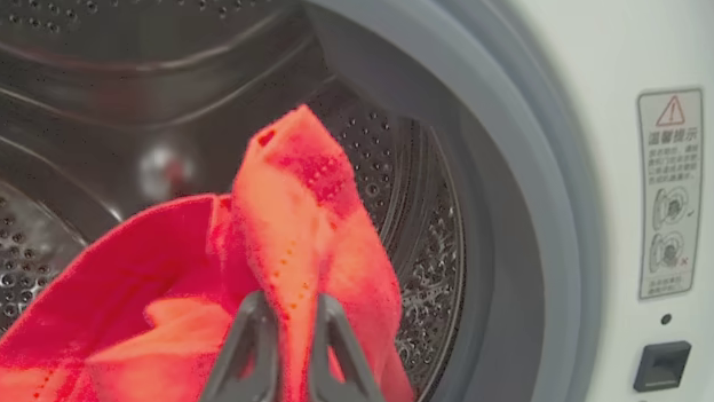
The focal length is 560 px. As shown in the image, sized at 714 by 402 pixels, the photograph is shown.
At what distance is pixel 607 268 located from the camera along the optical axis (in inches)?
7.26

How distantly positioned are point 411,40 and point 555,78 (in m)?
0.042

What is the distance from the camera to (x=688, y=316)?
0.192 m

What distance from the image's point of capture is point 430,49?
157mm

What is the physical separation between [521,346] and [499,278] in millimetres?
26

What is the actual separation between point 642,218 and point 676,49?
0.050 meters

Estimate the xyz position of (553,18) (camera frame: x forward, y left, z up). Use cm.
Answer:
(15.9, -5.2, 4.8)

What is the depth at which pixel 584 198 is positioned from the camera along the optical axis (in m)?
0.176

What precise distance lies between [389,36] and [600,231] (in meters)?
0.089

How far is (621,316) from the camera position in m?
0.190

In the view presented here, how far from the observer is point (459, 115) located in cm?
18.0

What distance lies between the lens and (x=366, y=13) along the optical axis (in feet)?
0.492

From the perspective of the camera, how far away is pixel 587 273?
7.28 inches

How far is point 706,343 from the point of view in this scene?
0.195 m

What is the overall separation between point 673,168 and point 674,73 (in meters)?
0.029

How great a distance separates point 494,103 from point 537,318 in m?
0.078

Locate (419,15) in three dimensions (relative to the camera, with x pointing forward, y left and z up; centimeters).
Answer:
(15.1, -1.6, 4.8)

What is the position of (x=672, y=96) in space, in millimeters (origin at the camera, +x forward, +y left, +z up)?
(174, -92, 30)
